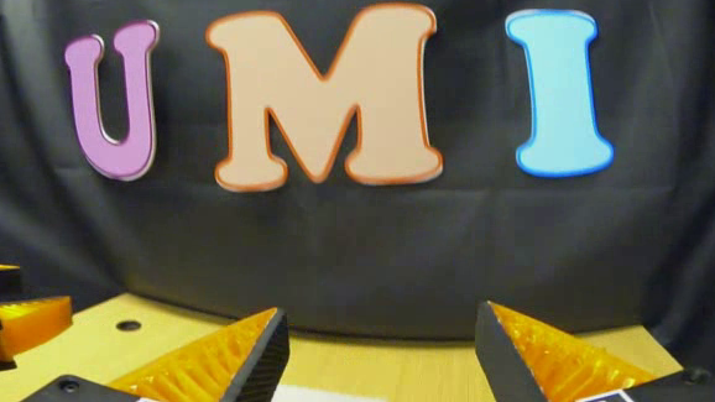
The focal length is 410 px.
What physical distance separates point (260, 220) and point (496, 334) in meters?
0.581

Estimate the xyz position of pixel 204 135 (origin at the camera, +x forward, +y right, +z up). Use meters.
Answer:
(0.647, -0.268, 0.122)

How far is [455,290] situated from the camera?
63.7 cm

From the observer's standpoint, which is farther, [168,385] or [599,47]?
[599,47]

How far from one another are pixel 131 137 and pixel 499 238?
0.684 m

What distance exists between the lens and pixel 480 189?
1.953 feet

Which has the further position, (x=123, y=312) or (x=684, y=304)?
(x=123, y=312)

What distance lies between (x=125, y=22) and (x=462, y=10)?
0.651 meters

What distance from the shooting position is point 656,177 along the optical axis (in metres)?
0.516

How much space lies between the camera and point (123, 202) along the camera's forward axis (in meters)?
0.709

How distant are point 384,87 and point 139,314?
72.5cm

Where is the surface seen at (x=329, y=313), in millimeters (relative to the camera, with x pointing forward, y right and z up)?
(696, -51, -234)

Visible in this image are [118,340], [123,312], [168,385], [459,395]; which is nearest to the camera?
[168,385]

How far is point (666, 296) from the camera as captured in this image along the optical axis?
557mm

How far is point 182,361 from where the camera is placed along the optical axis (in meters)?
0.107

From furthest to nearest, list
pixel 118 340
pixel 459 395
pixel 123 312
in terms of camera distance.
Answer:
pixel 123 312
pixel 118 340
pixel 459 395

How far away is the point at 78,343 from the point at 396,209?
26.33 inches

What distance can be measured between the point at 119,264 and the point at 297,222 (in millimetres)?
472

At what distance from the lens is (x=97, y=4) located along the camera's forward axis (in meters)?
0.620

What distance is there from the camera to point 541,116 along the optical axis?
55.8 centimetres

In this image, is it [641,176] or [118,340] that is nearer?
[641,176]

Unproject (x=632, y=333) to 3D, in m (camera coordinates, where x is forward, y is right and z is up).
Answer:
(0.565, 0.494, -0.301)

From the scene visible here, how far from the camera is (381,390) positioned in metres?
0.541
